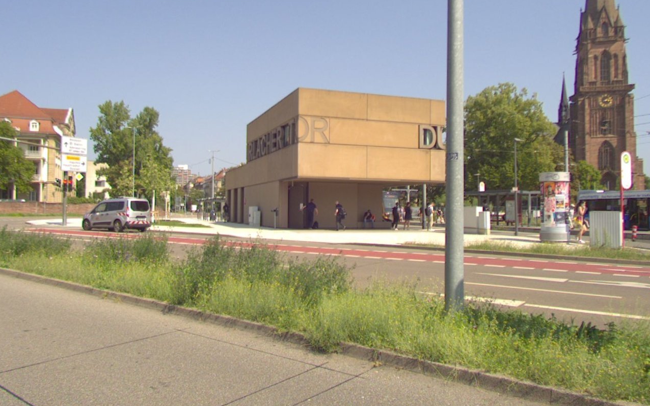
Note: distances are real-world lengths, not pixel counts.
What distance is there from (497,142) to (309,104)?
57327 millimetres

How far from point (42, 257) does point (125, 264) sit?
2.22m

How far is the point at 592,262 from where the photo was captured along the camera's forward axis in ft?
46.1

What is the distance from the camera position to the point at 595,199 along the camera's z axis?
3844 cm

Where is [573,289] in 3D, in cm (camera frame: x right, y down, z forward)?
(446, 150, 951)

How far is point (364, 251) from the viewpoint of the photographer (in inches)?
682

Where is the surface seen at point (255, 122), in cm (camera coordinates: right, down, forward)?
(-498, -560, 3607)

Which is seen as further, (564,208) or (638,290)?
(564,208)

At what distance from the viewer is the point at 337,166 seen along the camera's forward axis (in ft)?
90.9

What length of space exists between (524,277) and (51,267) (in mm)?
9432

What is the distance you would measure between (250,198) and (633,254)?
88.4ft

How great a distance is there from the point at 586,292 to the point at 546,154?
71.8 metres

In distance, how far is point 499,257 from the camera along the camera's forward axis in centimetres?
1541

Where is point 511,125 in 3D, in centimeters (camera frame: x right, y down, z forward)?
(2755, -1117, 7717)

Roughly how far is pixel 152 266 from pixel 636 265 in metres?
11.9

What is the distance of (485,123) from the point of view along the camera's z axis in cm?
7918

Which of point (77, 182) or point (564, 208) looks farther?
point (77, 182)

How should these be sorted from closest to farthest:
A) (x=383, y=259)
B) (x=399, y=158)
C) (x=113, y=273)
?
(x=113, y=273)
(x=383, y=259)
(x=399, y=158)

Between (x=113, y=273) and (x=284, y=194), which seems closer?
(x=113, y=273)

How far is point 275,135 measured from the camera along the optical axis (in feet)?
105

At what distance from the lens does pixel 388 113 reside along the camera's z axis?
28.9m

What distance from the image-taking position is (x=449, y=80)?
18.5ft

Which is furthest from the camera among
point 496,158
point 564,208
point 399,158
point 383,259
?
point 496,158
